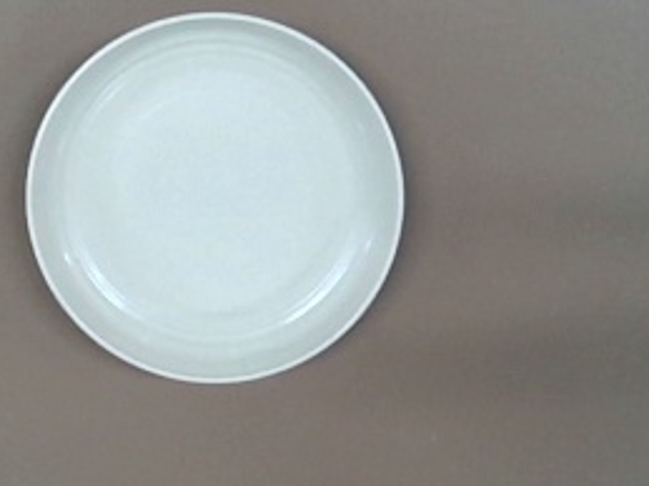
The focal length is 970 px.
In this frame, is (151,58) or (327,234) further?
(327,234)

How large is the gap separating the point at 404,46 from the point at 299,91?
61 millimetres

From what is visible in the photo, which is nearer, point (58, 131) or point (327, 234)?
point (58, 131)

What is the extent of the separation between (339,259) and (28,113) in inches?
7.32

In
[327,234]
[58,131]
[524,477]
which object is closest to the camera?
[58,131]

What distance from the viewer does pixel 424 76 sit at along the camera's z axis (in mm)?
526

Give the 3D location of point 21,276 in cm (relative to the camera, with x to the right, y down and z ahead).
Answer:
(-17.0, 1.9, 53.0)

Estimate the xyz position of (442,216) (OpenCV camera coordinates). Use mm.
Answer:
(64, -15, 545)

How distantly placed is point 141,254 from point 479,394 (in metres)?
0.21

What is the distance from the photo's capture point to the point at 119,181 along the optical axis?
51.8cm

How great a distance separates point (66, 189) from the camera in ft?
1.67

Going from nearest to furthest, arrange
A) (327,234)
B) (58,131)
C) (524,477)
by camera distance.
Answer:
(58,131)
(327,234)
(524,477)

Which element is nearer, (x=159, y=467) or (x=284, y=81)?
(x=284, y=81)

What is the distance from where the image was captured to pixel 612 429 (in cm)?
58.5

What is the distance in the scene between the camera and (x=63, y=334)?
539 millimetres

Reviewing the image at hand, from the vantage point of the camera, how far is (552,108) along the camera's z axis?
21.15 inches

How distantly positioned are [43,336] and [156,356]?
67 millimetres

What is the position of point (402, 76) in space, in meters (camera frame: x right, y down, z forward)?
(0.040, -0.089, 0.525)

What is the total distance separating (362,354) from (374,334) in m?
0.01

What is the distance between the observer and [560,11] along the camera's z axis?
525 millimetres

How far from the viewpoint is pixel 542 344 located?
56.8 centimetres

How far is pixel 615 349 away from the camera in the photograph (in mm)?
573

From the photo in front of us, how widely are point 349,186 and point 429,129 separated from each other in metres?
0.05
